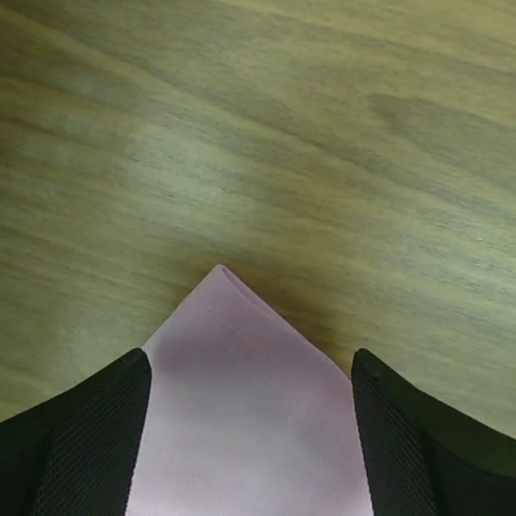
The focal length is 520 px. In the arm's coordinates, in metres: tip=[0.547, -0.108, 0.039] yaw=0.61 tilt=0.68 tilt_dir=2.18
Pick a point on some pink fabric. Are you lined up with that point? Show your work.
Pink fabric: pixel (250, 511)
Spot straight below the gripper: (249, 346)
Gap right in the image ≈ -0.001 m
Gap up in the image ≈ -0.060 m
Image right, in the arm's axes = (cos(yaw), sin(yaw)) = (cos(0.61), sin(0.61)) = (0.820, 0.573)
Image up, in the arm's axes = (-sin(yaw), cos(yaw)) = (-0.573, 0.820)
Move = gap right × image right + gap up × image up = -0.001 × (0.820, 0.573) + (-0.060) × (-0.573, 0.820) = (0.034, -0.050) m
New position = tip + move = (0.547, -0.108) + (0.034, -0.050) = (0.581, -0.158) m
Distance to move = √(0.034² + (-0.050)²) = 0.060 m
Lined up (within 0.02 m)? 0.060 ≥ 0.02, so no
